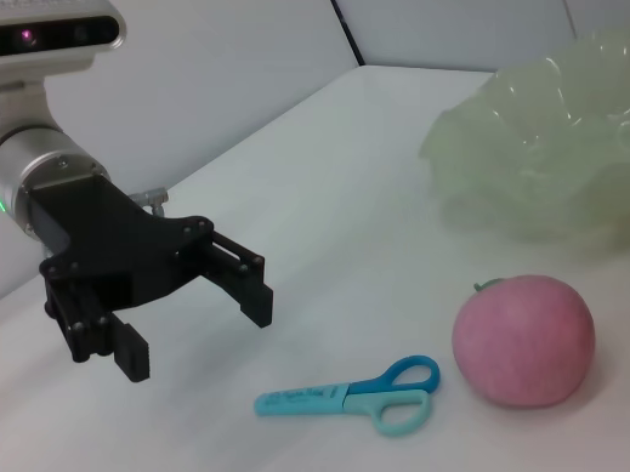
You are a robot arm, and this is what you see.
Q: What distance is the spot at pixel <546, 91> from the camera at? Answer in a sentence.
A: It's roughly 22.3 in from the lens.
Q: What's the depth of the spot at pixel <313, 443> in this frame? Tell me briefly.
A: Around 16.2 in.
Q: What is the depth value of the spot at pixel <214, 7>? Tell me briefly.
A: Depth: 34.4 in.
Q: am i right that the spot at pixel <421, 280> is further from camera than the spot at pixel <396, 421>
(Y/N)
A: Y
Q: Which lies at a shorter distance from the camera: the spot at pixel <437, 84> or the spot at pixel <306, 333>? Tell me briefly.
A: The spot at pixel <306, 333>, it seems.
